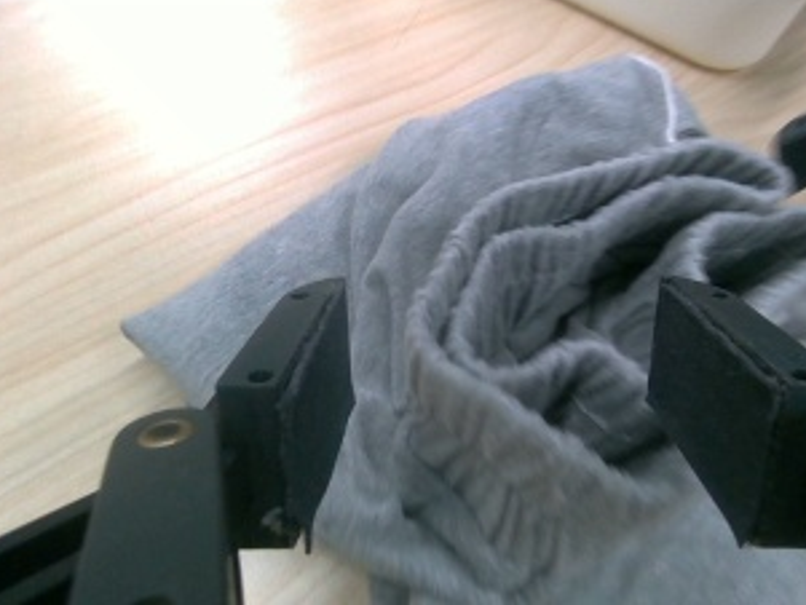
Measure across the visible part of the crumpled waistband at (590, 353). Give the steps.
Physical size ≈ 14.7 cm
Edge pixels: (359, 565), (788, 172)
Size in the image = √((788 − 359)² + (565 − 172)²) = 582 px
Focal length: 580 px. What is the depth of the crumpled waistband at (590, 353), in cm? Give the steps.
Distance from the camera = focal length × physical size / size in the image = 580 × 14.7 / 582 = 14.6 cm
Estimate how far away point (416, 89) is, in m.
0.27
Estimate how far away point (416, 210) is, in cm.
17.0
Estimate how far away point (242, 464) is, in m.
0.07
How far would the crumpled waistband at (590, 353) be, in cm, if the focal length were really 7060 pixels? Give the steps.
Distance from the camera = focal length × physical size / size in the image = 7060 × 14.7 / 582 = 178.3 cm
